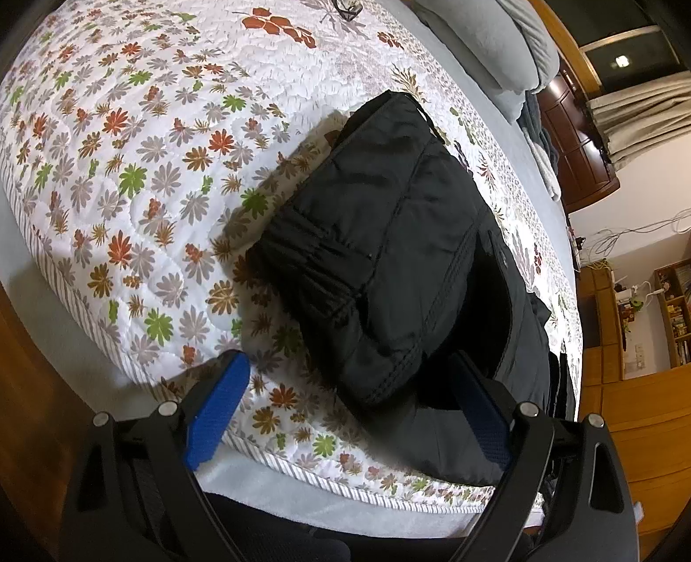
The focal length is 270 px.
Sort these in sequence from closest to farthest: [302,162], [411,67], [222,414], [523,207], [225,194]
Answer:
[222,414]
[225,194]
[302,162]
[411,67]
[523,207]

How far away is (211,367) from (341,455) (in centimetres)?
8.7

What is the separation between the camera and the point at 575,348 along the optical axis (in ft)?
2.192

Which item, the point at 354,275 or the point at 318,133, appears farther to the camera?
the point at 318,133

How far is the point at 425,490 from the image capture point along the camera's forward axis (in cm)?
16.3

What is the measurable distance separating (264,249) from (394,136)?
8.9cm

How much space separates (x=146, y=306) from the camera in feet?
0.284

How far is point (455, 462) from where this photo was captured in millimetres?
135

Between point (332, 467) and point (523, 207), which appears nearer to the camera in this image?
point (332, 467)

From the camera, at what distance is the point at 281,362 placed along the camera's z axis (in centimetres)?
11.8

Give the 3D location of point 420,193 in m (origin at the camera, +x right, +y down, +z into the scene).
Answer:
(0.036, -0.042, 0.121)

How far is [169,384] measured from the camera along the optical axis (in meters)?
0.089

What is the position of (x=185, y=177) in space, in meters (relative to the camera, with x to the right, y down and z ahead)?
(-0.070, -0.046, 0.097)

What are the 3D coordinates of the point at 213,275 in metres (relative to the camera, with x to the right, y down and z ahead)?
(-0.054, -0.003, 0.102)

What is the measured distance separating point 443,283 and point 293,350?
0.077m

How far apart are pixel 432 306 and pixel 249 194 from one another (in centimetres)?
9.8

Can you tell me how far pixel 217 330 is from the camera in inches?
3.98

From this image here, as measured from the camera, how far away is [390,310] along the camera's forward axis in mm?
93

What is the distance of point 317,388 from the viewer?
126 millimetres

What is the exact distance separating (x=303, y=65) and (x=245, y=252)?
17.0 cm

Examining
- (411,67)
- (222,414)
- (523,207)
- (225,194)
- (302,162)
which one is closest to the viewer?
(222,414)

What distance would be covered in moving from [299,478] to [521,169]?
991 millimetres

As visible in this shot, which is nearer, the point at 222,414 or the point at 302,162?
the point at 222,414
